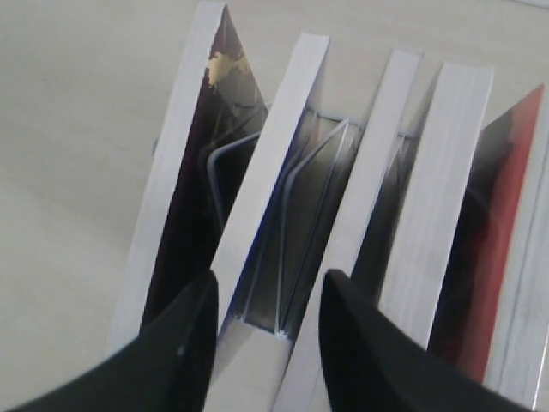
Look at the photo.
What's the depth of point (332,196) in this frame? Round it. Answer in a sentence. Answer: From the lens, point (332,196) is about 37 centimetres away.
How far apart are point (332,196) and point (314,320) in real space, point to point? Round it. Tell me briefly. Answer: Straight-line distance, point (332,196) to point (314,320): 23 centimetres.
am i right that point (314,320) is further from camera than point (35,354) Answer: nope
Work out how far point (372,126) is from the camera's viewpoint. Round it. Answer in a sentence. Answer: The camera sees point (372,126) at a depth of 16 centimetres.
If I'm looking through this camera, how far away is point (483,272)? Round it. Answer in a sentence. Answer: Along the camera's viewing axis, point (483,272) is 15 centimetres out.
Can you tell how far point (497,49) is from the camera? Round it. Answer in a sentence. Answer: Point (497,49) sits 37 centimetres from the camera.
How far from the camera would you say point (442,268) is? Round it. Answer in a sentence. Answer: Point (442,268) sits 13 centimetres from the camera.
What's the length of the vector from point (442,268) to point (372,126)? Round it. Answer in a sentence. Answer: In the real scene, point (442,268) and point (372,126) are separated by 6 centimetres, point to point.
